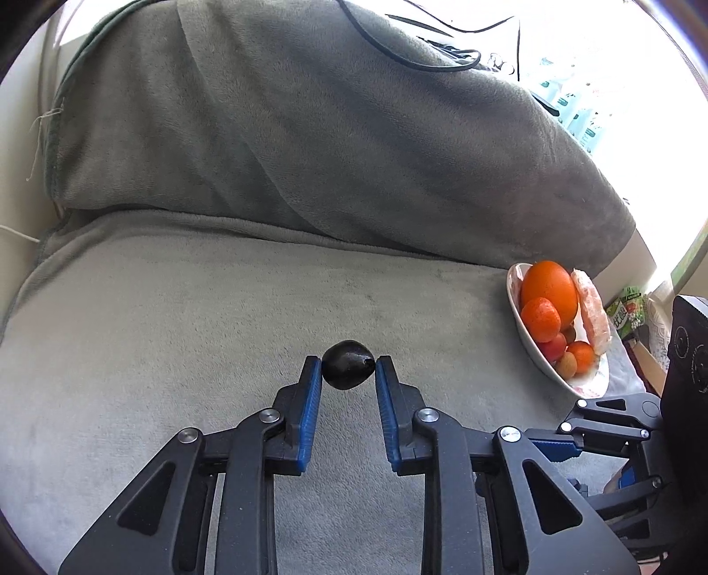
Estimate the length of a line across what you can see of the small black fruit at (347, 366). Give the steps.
Real span ≈ 2.2 cm
Endpoints: (336, 343), (357, 385)
Span in the image = √((357 - 336)² + (385 - 343)²) = 47 px
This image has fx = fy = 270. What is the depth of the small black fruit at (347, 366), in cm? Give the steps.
Distance = focal length × real span / span in the image = 270 × 2.2 / 47 = 12.6 cm
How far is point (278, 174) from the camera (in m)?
0.175
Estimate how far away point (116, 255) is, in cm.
15.4
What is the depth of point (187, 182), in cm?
16.9
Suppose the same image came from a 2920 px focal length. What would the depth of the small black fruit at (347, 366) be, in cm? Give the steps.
Distance = focal length × real span / span in the image = 2920 × 2.2 / 47 = 136.7 cm
